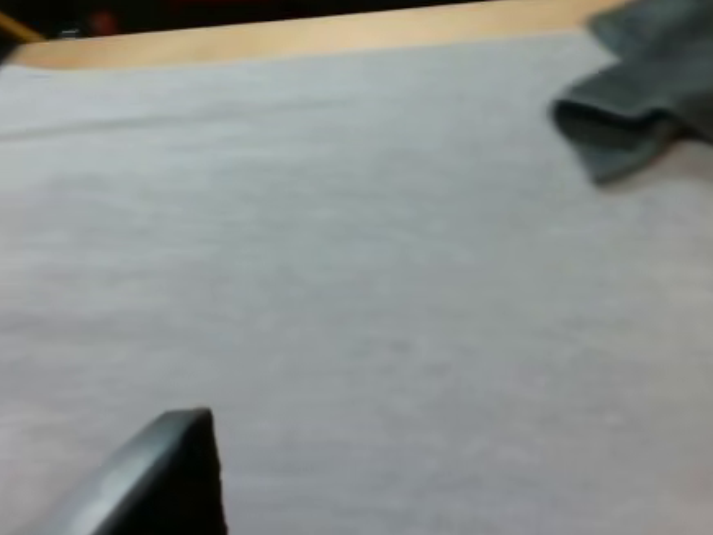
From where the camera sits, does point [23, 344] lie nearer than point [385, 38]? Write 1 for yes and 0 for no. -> 1
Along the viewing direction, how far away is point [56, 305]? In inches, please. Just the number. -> 25.3
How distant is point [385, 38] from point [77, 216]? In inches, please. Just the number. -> 10.3
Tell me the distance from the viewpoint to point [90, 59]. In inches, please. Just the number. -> 36.3
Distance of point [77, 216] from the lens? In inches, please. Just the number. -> 27.8
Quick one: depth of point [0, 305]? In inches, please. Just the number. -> 26.1
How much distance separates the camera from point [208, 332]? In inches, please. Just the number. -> 22.6
